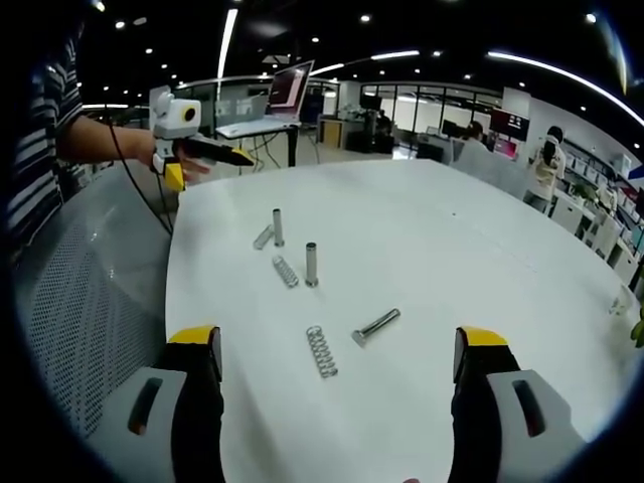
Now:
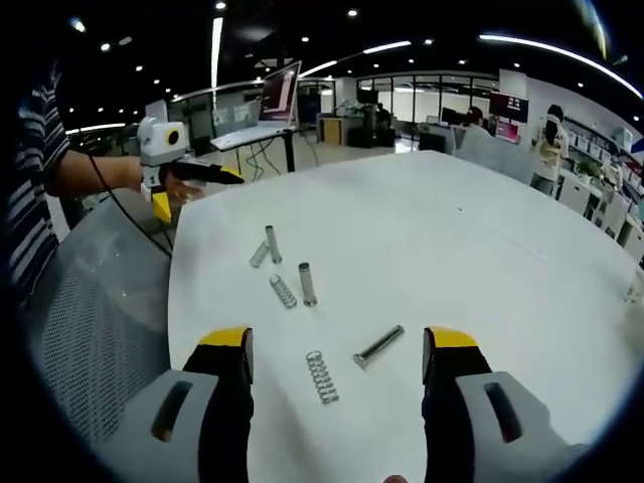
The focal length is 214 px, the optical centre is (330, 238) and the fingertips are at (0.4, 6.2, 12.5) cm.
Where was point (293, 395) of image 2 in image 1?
[293, 367]
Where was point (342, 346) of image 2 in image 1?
[342, 324]
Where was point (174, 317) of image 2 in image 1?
[172, 294]
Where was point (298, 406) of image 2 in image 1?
[298, 378]
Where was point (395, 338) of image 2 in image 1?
[391, 320]
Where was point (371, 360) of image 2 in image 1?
[370, 338]
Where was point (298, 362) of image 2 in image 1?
[298, 336]
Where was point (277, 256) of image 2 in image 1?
[280, 240]
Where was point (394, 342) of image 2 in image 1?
[390, 323]
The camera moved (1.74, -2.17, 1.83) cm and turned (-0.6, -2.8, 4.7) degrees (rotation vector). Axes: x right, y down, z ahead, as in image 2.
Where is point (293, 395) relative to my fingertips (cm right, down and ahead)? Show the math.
Same point in image 1: (293, 367)
Lens distortion: too large to triangulate
Depth ~ 15.1 cm
Right of the camera ~ -3.4 cm
Down from the camera ~ 14.1 cm
From the fingertips = (right, down, depth) - fingertips = (-3.4, 14.1, 15.1) - (0.4, 6.2, 12.5) = (-3.8, 7.9, 2.6) cm
If I closed now, would that point be between the fingertips? no
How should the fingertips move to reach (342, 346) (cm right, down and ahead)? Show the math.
Same point in image 1: (342, 324)
Lens distortion: too large to triangulate
Depth ~ 19.5 cm
Right of the camera ~ 1.2 cm
Down from the camera ~ 10.8 cm
From the fingertips = (right, down, depth) - fingertips = (1.2, 10.8, 19.5) - (0.4, 6.2, 12.5) = (0.8, 4.6, 7.0) cm
If I closed now, would that point be between the fingertips? no
